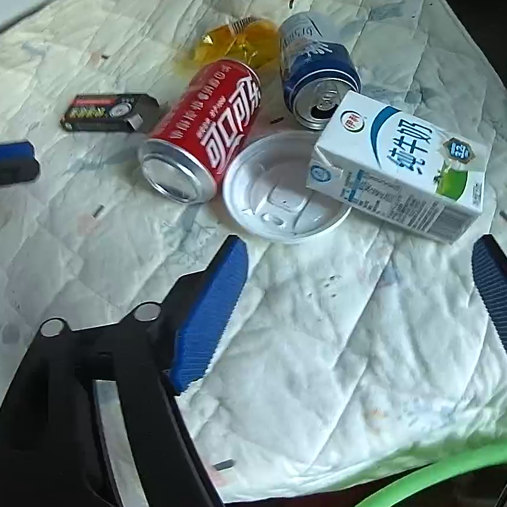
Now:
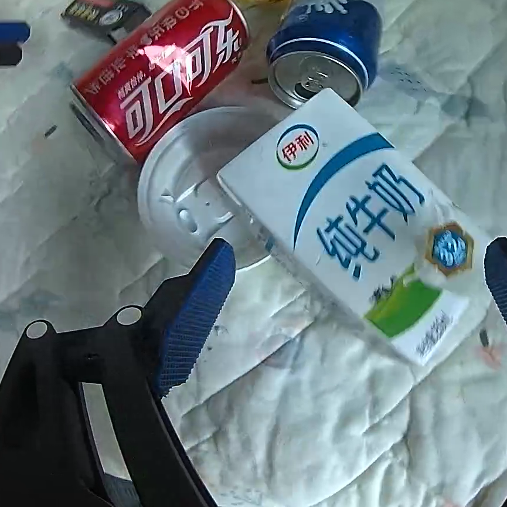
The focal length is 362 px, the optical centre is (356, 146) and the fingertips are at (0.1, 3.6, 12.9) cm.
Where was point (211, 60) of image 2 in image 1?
[248, 105]
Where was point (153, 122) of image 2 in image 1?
[225, 155]
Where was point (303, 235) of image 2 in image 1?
[382, 160]
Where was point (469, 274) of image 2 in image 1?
[476, 159]
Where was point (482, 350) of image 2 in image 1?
out of view
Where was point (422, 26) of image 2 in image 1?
[370, 56]
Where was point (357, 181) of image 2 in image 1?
[392, 130]
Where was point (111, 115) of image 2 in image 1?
[197, 152]
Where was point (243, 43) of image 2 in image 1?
[261, 94]
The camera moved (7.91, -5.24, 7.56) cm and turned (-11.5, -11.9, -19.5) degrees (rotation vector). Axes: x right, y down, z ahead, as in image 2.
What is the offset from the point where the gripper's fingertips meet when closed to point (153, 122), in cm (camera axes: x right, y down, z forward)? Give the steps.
Match in image 1: (225, 155)
Lens distortion: too large to triangulate
Depth ≈ 17.2 cm
Right of the camera ≈ -10.9 cm
Down from the camera ≈ -1.3 cm
From the fingertips = (right, down, depth) - fingertips = (-10.9, -1.3, 17.2) - (0.1, 3.6, 12.9) = (-11.0, -4.9, 4.3) cm
Between the fingers? no
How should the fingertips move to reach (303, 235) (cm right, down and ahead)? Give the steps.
Match in image 1: (382, 160)
Lens distortion: small
With the camera's turn undone = (382, 160) rotated by (11.5, 11.9, 19.5) degrees = (465, 109)
Parallax in x = 465 - 303 = 162 px
Pixels from centre = 465 - 356 = 109 px
Depth = (focal length · move right - pixels from centre · move ahead) / parallax = (362 · 7.91 - 109 · 7.56) / 162 = (2863.42 - 824.04) / 162 = 2039.38 / 162 = 12.6 cm
Right of the camera = (x - centre x) · depth / focal length = (303 - 356) · 12.6 / 362 = -1.8 cm
Down from the camera = (y - centre y) · depth / focal length = (235 - 146) · 12.6 / 362 = 3.1 cm
From the fingertips = (right, down, depth) - fingertips = (-1.8, 3.1, 12.6) - (0.1, 3.6, 12.9) = (-1.9, -0.5, -0.3) cm
Between the fingers? maybe
